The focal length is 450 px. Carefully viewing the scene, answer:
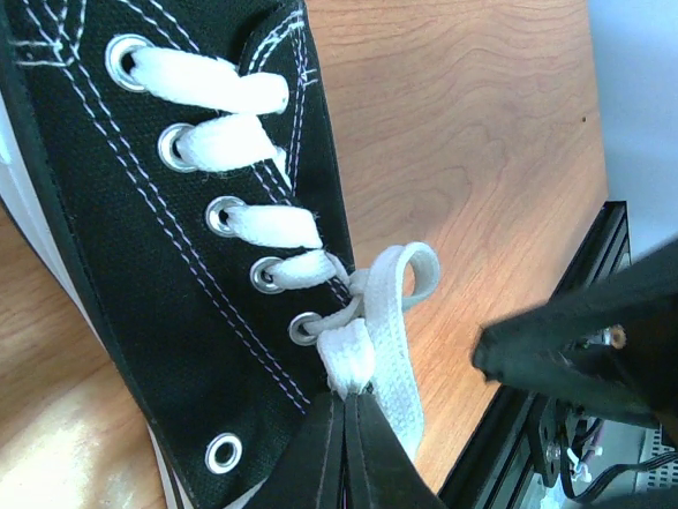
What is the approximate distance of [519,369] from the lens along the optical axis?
0.409 ft

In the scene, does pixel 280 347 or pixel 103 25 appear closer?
pixel 103 25

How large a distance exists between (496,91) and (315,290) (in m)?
0.245

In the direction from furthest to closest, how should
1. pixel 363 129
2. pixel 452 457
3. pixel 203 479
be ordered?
pixel 452 457
pixel 363 129
pixel 203 479

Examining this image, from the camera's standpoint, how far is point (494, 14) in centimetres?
29.4

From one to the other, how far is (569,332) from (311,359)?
0.223ft

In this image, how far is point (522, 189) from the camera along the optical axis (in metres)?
0.328

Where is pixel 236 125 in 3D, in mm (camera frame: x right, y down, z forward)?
(-20, -26, 90)

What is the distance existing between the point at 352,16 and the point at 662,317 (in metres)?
0.158

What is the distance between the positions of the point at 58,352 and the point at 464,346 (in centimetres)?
20.7

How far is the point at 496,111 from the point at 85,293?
0.277 m

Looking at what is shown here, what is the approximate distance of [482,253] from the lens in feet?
0.903

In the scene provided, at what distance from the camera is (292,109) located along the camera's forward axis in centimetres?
12.0

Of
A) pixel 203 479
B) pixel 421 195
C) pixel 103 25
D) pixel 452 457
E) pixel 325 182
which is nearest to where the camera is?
pixel 103 25

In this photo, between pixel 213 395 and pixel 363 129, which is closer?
pixel 213 395

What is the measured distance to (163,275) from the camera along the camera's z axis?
0.092m

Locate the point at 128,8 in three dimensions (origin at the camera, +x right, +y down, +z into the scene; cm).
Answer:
(-3.6, -4.3, 7.8)

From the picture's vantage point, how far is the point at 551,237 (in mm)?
375

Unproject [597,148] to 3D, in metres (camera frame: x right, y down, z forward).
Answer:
(0.289, -0.118, 0.498)

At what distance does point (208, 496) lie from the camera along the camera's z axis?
3.86 inches

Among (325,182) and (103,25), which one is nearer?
(103,25)

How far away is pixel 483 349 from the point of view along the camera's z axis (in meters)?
0.120

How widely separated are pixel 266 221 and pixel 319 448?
4.8 cm
